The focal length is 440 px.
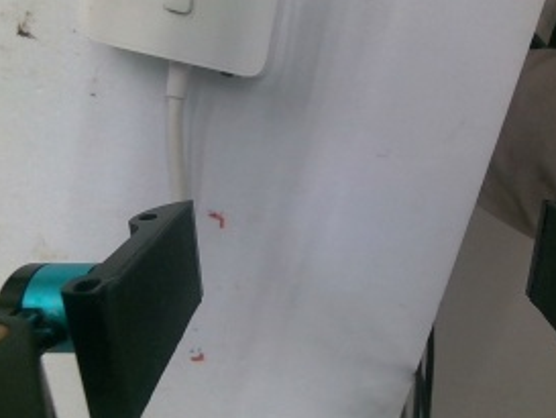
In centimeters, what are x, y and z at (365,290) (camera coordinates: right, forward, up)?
(5.5, 27.1, -5.1)

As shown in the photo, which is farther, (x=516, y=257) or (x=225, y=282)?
(x=516, y=257)

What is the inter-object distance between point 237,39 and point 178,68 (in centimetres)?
3.6

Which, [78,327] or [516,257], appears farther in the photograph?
[516,257]

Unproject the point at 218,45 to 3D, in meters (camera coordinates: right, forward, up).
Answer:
(-0.027, 0.210, 0.075)

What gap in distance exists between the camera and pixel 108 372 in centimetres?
7.5

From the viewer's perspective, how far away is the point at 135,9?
20.8 centimetres

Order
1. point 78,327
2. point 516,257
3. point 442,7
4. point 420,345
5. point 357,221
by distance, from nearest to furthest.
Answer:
point 78,327 → point 442,7 → point 357,221 → point 420,345 → point 516,257

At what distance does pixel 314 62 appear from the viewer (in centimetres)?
23.6

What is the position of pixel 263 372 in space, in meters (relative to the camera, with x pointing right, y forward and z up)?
(-0.009, 0.293, -0.108)

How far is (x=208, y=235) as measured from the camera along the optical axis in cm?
26.8

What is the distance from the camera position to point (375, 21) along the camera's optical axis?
228 mm

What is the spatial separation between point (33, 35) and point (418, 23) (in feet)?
0.652

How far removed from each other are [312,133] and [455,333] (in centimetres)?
87.8

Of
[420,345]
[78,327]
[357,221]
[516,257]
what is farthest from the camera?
[516,257]

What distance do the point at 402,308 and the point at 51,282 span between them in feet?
0.756

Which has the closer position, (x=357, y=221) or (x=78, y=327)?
(x=78, y=327)

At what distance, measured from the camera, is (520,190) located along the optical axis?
1.248 ft

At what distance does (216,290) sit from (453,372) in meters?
0.912

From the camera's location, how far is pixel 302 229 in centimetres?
26.3

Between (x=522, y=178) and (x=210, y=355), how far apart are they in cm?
29.9

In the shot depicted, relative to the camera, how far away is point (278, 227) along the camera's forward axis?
0.264m

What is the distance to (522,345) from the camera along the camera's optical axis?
96.6cm
